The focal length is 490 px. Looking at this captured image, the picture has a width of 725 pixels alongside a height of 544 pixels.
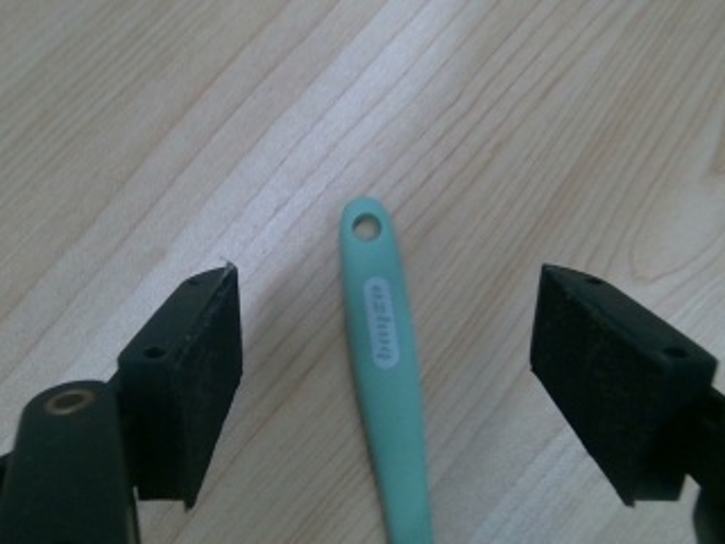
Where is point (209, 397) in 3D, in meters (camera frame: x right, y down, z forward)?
(-0.025, 0.021, 0.080)

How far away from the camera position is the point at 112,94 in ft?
0.450

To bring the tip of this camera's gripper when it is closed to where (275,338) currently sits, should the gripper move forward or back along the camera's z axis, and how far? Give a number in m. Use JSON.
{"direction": "forward", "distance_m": 0.026}

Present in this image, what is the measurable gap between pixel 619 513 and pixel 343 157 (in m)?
0.133

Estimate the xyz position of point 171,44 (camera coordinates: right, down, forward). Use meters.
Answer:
(-0.056, -0.066, 0.140)

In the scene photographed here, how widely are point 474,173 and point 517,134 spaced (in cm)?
1.8

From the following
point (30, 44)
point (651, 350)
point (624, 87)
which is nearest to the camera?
point (651, 350)

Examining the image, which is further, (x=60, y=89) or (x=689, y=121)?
(x=689, y=121)

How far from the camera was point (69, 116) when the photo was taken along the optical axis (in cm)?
13.5

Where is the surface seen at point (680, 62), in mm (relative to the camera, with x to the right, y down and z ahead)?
(99, -66, 158)

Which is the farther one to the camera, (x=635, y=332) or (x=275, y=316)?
(x=275, y=316)

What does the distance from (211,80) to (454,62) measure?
0.072m

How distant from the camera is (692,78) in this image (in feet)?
0.520

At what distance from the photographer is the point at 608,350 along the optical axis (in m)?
0.080

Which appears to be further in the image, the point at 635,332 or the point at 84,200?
the point at 84,200

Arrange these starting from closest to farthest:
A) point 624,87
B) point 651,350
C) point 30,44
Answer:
point 651,350, point 30,44, point 624,87

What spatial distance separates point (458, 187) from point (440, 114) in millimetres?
22

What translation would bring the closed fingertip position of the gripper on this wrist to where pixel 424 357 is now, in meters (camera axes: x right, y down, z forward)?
(0.015, 0.017, 0.031)

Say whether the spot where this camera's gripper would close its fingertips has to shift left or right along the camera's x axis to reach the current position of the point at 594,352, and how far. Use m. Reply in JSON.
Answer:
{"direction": "right", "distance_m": 0.035}

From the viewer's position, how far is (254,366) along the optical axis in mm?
139

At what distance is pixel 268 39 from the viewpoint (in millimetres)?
143

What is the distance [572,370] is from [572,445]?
0.232 feet

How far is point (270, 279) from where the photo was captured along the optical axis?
0.461ft

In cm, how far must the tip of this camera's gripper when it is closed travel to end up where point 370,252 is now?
2.6

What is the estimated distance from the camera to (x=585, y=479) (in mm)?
148

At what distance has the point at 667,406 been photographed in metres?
0.070
